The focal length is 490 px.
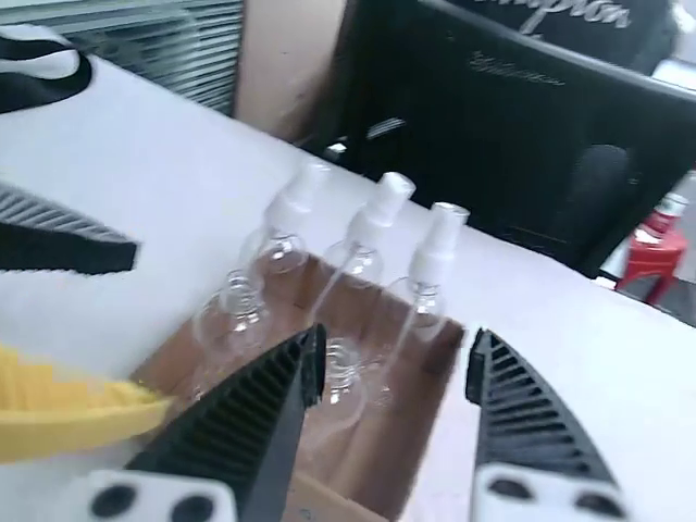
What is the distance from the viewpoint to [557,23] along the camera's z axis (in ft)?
2.569

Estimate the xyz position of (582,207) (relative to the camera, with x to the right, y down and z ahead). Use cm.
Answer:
(29.3, -7.1, 64.1)

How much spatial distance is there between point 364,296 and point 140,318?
0.162m

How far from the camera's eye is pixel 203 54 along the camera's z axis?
3.541 feet

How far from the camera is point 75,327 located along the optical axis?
32.9cm

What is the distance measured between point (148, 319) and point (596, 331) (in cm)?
39.6

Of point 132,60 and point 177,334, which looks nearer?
point 177,334

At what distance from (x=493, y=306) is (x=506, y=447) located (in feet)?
1.265

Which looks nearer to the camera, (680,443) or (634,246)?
(680,443)

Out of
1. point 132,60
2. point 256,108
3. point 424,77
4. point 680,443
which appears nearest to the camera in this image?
point 680,443

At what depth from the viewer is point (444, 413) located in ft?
1.161

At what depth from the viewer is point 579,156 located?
591 millimetres

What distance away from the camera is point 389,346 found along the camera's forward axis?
0.314 meters

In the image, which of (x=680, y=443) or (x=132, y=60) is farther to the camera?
(x=132, y=60)

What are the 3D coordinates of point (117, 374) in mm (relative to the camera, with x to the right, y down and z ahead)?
(-152, 72, 311)

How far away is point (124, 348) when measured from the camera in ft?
1.071

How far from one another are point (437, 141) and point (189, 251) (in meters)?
0.390

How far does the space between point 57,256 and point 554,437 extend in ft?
0.466

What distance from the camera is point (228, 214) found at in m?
0.453

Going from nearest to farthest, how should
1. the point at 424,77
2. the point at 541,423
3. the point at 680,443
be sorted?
the point at 541,423, the point at 680,443, the point at 424,77

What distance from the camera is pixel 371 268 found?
0.302 metres

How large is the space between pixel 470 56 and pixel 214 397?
546 millimetres

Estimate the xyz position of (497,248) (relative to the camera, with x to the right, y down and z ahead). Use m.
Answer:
(0.151, -0.014, 0.529)
